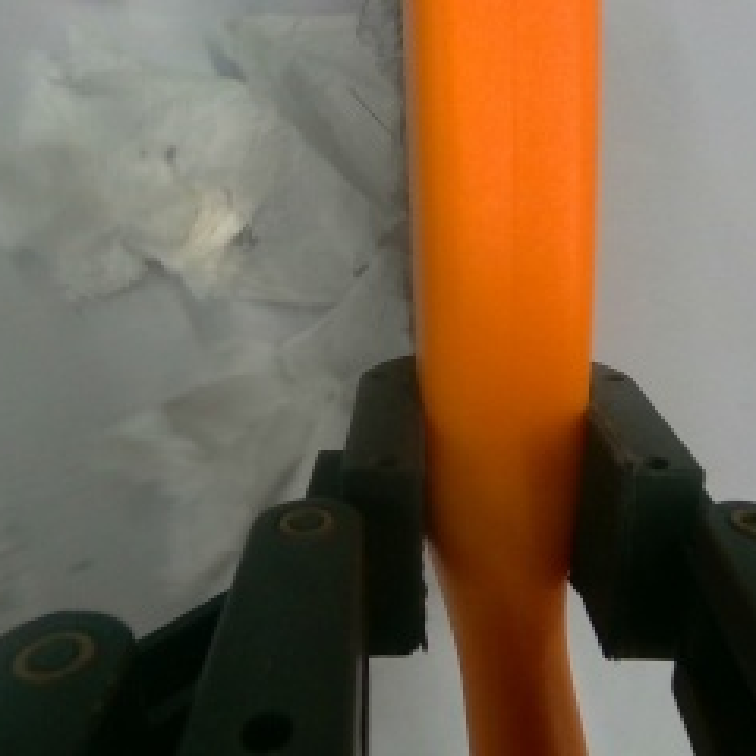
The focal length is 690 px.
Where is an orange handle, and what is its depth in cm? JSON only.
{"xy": [502, 55], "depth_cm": 7.8}
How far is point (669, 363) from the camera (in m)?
0.165
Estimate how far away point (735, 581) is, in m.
0.063
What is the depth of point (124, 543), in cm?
14.6
